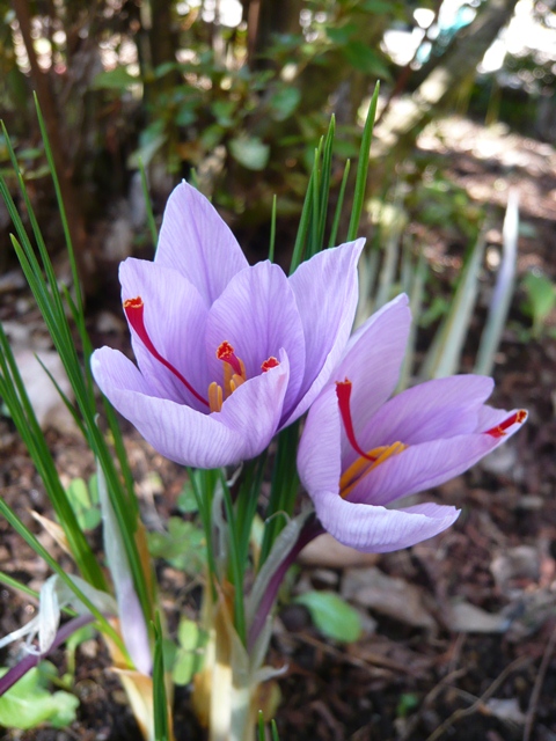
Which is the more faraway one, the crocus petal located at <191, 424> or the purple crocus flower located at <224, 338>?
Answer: The purple crocus flower
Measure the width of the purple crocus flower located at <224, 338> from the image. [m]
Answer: About 0.060 m
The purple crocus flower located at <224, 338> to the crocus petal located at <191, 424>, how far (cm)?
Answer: About 3.6 cm
